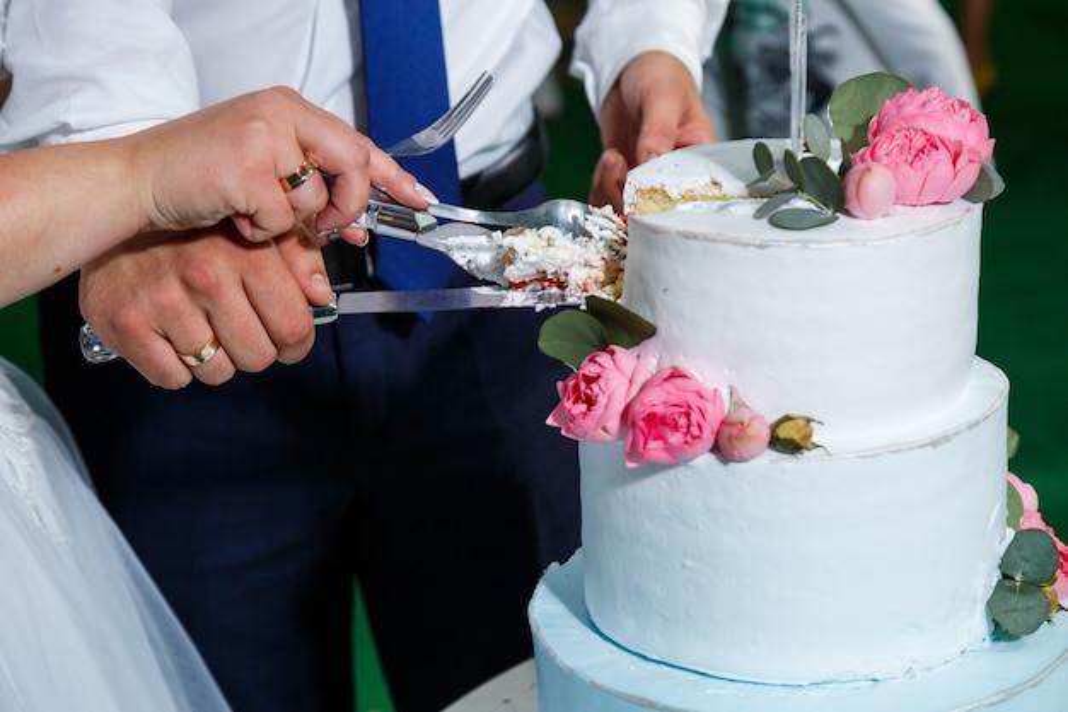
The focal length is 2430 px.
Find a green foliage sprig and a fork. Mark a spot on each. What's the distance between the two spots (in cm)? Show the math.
Green foliage sprig: pixel (591, 330), depth: about 103.7 cm
Fork: pixel (444, 123), depth: about 114.1 cm
Offset across the image: about 11.9 cm
Depth offset = 114.1 - 103.7 = 10.4 cm
Total distance = sqrt(offset across the image^2 + depth offset^2) = sqrt(11.9^2 + 10.4^2) = 15.8 cm
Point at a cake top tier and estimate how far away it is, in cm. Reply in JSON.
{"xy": [734, 202], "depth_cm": 102.8}
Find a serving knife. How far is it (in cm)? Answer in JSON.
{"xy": [442, 301], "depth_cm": 109.2}
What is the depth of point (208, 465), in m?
1.287
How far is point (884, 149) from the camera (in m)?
1.009
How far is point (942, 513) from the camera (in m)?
1.013
